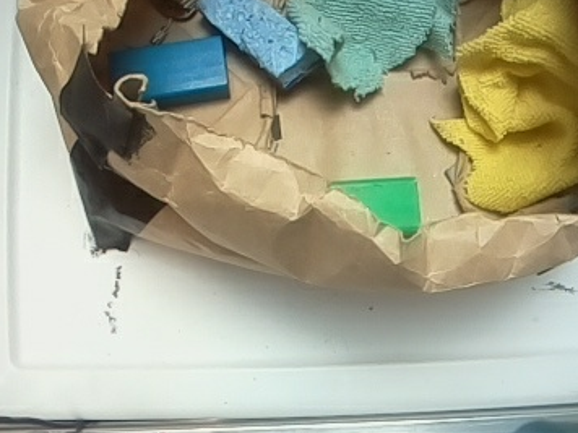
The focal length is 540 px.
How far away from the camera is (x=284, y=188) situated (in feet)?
0.589

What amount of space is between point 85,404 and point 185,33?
0.702ft

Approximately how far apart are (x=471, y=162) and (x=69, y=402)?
0.841 feet

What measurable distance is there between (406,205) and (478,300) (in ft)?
0.214

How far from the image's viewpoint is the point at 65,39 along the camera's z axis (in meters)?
0.197

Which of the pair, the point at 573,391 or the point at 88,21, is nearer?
the point at 88,21

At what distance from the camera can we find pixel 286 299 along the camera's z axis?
28.7 cm

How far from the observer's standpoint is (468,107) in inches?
11.55

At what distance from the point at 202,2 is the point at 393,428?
9.80 inches

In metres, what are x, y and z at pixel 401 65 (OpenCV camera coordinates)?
(0.064, -0.086, 0.314)

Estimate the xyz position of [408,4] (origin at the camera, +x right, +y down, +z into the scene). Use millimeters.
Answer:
(63, -112, 294)

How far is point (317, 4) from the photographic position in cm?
30.0

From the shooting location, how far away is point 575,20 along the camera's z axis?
9.78 inches

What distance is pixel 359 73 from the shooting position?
0.987 feet

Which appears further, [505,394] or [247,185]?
[505,394]

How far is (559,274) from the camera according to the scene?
0.944 ft

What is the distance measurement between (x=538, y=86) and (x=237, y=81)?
15.7cm

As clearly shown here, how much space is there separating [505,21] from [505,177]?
0.077 m

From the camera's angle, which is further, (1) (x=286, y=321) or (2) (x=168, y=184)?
(1) (x=286, y=321)

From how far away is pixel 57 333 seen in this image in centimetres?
28.5

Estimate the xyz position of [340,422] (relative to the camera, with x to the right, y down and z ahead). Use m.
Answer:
(0.027, 0.109, 0.275)
